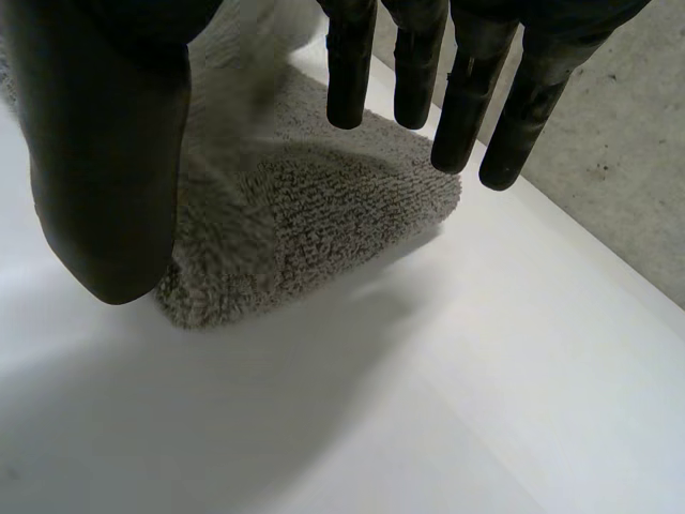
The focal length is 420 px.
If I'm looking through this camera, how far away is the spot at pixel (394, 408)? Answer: Seen from the camera, the spot at pixel (394, 408) lies at a depth of 24.5cm.
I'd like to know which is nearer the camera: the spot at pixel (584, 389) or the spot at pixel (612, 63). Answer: Comparing how far the spot at pixel (584, 389) and the spot at pixel (612, 63) are from the camera, the nearer is the spot at pixel (584, 389).
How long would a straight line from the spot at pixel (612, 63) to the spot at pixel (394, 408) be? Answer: Between the spot at pixel (612, 63) and the spot at pixel (394, 408), the distance is 56.0cm.
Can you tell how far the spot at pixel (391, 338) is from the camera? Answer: From where the picture was taken, the spot at pixel (391, 338) is about 27.7cm away.
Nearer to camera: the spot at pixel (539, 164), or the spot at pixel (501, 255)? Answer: Out of the spot at pixel (539, 164) and the spot at pixel (501, 255), closest to the camera is the spot at pixel (501, 255).
